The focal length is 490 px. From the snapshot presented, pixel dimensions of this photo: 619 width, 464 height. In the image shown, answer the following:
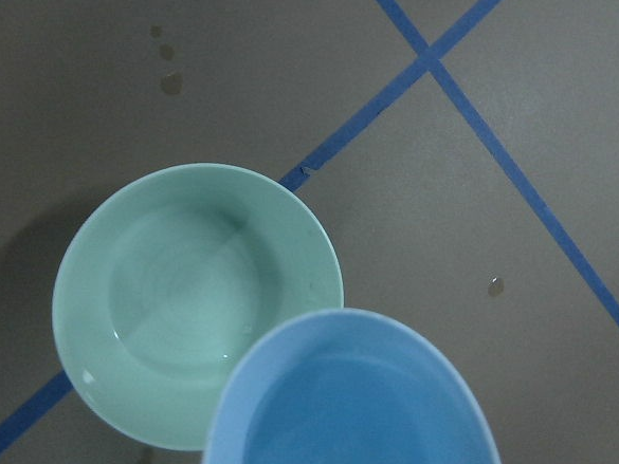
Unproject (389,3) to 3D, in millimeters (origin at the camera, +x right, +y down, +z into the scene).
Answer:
(47, -133, 284)

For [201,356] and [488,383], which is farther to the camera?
[488,383]

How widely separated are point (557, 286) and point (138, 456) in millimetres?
266

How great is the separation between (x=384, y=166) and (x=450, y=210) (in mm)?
50

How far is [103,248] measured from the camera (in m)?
0.218

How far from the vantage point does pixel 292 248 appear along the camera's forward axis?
23.9 cm

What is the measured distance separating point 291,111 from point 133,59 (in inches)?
3.29

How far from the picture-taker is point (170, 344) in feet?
0.785

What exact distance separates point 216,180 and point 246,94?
65 millimetres

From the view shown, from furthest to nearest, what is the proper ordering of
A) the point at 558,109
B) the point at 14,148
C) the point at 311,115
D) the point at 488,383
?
the point at 558,109
the point at 488,383
the point at 311,115
the point at 14,148

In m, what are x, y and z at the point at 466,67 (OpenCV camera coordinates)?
(0.096, -0.101, 0.299)

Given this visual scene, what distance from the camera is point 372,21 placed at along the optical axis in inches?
11.03

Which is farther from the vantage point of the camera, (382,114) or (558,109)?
(558,109)

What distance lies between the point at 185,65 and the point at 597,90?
10.66 inches

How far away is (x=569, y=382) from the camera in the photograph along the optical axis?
31.9cm

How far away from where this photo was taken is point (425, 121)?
0.290 meters

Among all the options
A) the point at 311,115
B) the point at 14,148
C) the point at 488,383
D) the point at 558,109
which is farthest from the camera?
the point at 558,109

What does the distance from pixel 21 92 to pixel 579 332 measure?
0.351 metres

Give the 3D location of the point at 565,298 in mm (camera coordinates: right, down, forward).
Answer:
(166, 43, 319)

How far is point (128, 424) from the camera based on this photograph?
0.198 metres

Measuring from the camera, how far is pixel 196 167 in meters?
0.202

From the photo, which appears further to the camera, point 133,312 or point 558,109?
point 558,109

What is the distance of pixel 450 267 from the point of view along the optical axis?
0.962 ft
